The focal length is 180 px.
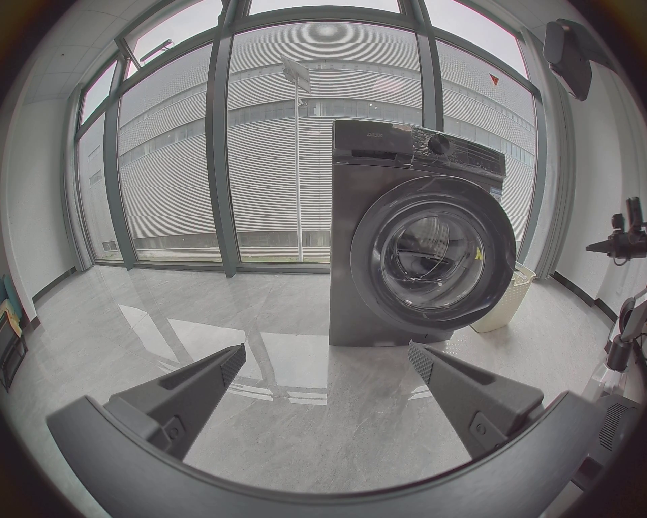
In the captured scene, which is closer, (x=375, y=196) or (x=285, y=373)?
(x=375, y=196)

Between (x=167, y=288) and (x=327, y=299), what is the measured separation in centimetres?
126.9

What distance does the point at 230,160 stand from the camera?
108.4 centimetres

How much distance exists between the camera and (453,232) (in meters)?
0.488

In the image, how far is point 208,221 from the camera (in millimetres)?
1263

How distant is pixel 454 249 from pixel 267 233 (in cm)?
120.4

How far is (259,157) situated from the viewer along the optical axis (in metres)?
1.079

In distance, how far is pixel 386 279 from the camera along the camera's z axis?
55.0 cm

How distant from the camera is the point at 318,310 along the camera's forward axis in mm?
962

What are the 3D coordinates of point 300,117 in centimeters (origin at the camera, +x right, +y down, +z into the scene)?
(-15.2, -93.2, 95.8)

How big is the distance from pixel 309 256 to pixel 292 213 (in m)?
0.361

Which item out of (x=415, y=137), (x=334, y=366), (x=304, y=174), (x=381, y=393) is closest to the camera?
(x=415, y=137)

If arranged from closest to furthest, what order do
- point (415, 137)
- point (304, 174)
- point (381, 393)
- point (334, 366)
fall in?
point (415, 137), point (381, 393), point (334, 366), point (304, 174)

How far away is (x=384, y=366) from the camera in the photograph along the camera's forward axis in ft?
2.063

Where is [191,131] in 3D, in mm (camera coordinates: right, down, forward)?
(-1005, -969, 941)

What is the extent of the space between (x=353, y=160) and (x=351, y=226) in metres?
0.184

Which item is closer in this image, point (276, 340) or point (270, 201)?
point (276, 340)

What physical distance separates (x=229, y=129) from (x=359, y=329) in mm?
1501

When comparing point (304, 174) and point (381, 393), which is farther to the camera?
point (304, 174)

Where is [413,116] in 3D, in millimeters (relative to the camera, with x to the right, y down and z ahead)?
(617, -975, 902)

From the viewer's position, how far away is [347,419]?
0.443 m

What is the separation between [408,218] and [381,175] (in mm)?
149

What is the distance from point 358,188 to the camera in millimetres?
450
